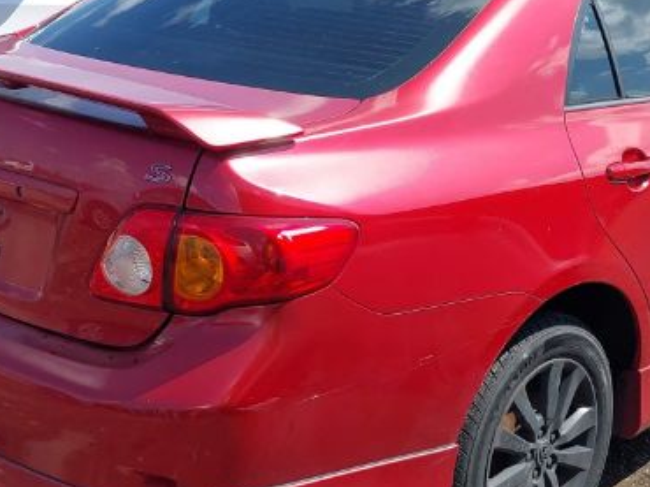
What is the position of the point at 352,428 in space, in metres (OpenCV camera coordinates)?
(0.06, 0.39, 2.59)

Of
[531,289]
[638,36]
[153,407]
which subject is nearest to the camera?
[153,407]

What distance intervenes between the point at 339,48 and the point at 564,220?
69 centimetres

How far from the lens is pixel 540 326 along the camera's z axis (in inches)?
118

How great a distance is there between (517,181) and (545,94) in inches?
12.2

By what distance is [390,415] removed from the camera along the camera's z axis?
264 cm

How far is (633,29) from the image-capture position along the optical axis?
11.2ft

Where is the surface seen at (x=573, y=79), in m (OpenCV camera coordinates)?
(0.64, -0.42, 3.12)

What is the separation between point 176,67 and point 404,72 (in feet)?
1.96

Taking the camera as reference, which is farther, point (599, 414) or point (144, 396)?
point (599, 414)

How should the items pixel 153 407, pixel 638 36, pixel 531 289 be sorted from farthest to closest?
pixel 638 36 → pixel 531 289 → pixel 153 407

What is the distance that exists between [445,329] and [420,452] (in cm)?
28

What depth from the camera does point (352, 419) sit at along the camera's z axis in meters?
2.58

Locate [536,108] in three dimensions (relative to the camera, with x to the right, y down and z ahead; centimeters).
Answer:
(52, -33, 299)

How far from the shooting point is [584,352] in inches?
124

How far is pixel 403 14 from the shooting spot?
3.10 m

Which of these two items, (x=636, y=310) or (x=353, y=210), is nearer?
(x=353, y=210)

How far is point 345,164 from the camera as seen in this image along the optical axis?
101 inches

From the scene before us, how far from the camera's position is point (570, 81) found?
311cm

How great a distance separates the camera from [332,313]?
2484 millimetres

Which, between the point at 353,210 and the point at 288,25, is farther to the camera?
the point at 288,25

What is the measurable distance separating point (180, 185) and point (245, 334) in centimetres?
32

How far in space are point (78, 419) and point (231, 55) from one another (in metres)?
1.03
